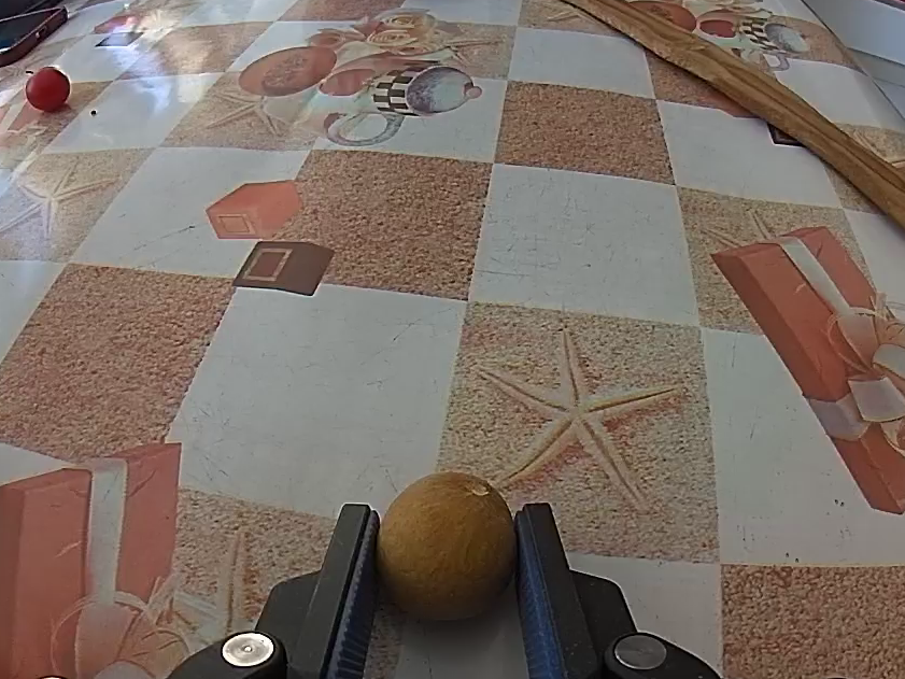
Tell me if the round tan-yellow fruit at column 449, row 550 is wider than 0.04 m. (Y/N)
N
